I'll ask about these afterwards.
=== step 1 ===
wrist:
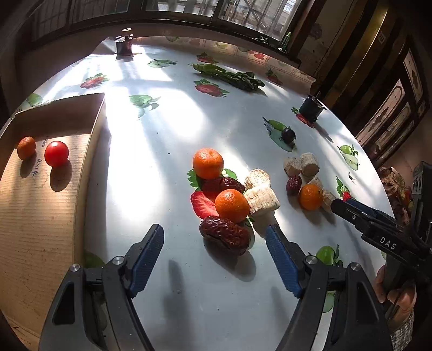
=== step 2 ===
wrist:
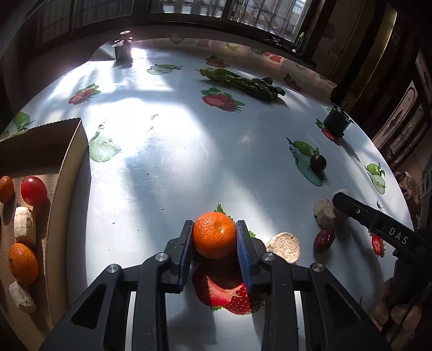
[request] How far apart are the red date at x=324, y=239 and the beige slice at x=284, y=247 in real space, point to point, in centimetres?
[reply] 5.4 centimetres
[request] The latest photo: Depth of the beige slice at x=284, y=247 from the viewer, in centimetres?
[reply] 11.5 centimetres
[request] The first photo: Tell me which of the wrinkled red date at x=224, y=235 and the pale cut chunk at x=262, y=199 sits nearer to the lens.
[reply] the wrinkled red date
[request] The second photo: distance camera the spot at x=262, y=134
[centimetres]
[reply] 22.6 centimetres
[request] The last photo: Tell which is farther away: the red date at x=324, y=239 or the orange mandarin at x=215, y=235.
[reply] the red date
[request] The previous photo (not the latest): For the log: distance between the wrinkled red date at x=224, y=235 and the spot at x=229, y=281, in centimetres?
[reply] 4.5 centimetres
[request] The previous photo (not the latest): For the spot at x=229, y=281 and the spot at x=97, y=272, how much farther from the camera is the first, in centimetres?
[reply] 6.5 centimetres
